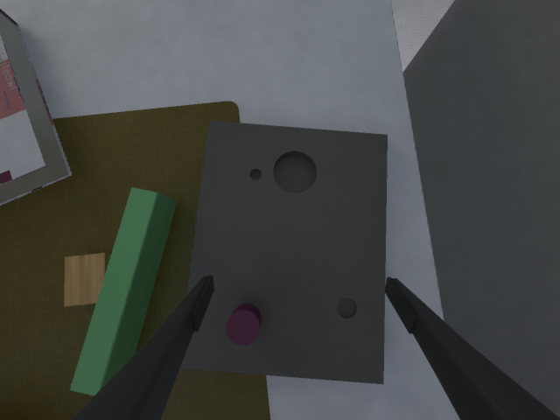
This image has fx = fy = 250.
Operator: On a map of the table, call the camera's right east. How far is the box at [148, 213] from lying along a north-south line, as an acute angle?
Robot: 7°
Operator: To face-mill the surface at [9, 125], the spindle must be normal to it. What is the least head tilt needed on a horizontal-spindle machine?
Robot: 90°
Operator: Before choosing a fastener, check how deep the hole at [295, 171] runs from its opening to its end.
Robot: 0.5 in
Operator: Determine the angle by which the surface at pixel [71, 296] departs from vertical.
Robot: 90°
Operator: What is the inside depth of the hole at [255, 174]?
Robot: 0.3 in
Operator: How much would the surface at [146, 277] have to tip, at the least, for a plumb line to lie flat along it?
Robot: 0°
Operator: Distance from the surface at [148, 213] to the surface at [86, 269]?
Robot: 2.8 in
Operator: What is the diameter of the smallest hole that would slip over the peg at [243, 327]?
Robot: 0.9 in
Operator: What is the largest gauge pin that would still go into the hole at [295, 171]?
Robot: 1.5 in
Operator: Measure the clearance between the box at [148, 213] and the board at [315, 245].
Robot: 0.9 in
